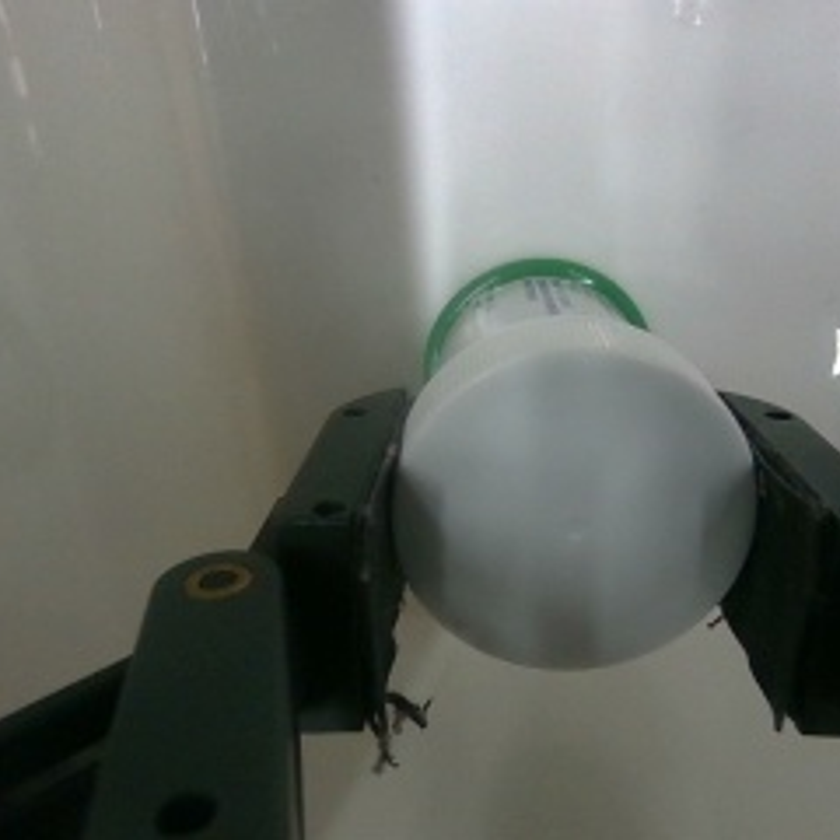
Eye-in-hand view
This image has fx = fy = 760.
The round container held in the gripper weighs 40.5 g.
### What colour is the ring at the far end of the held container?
The ring is green.

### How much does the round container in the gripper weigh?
It weighs 40.5 g.

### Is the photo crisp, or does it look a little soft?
The photo looks a little soft, without much fine detail.

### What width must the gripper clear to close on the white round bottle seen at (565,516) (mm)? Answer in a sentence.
A grasp on the white round bottle seen at (565,516) requires a jaw opening of about 39 millimeters.

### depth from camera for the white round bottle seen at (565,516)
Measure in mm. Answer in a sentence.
The z-distance from the camera to the white round bottle seen at (565,516) is 82 millimeters.

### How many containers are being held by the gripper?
The gripper is holding one container.

